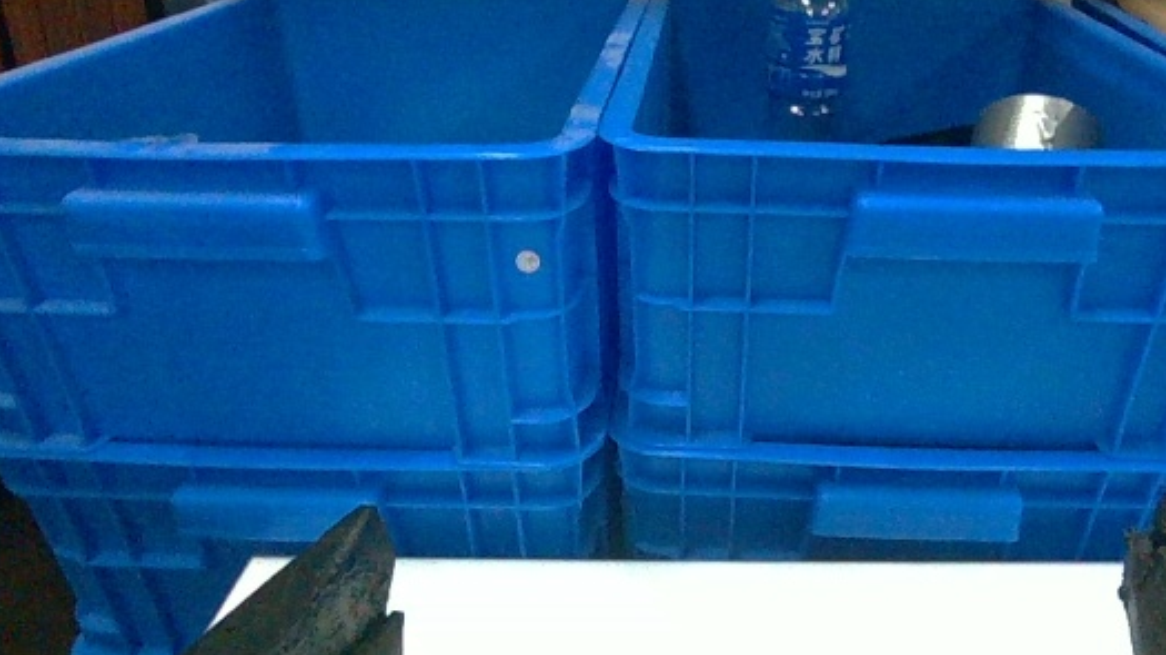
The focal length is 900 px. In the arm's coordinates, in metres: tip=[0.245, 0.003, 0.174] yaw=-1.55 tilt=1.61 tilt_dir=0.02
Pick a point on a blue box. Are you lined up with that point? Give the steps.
Blue box: at (836, 294)
Where the gripper would land if lowered vertically: below the image
Offset right in the image: about 0.058 m
Offset up in the image: about 0.283 m
Image right, in the arm's axes = (cos(yaw), sin(yaw)) = (cos(-1.55), sin(-1.55)) = (0.021, -1.000)
Image up, in the arm's axes = (-sin(yaw), cos(yaw)) = (1.000, 0.021)
Move = offset right * image right + offset up * image up = 0.058 * (0.021, -1.000) + 0.283 * (1.000, 0.021) = (0.284, -0.052) m
Target = tip + move = (0.245, 0.003) + (0.284, -0.052) = (0.529, -0.049) m
Length of the move = sqrt(0.284^2 + (-0.052)^2) = 0.289 m
Lined up (within 0.02 m)? 0.289 >= 0.02, so no
